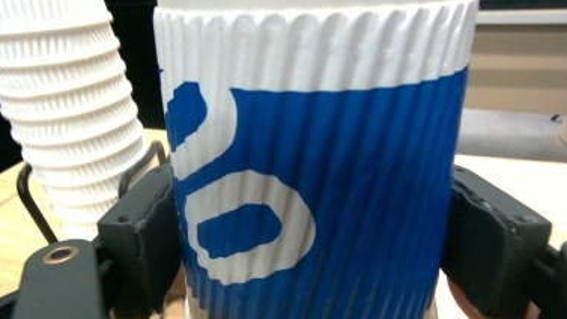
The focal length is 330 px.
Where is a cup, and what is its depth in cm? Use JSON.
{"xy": [313, 178], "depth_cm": 5.2}
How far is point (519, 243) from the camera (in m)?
0.064
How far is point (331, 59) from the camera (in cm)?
4.5
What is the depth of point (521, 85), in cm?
131.7
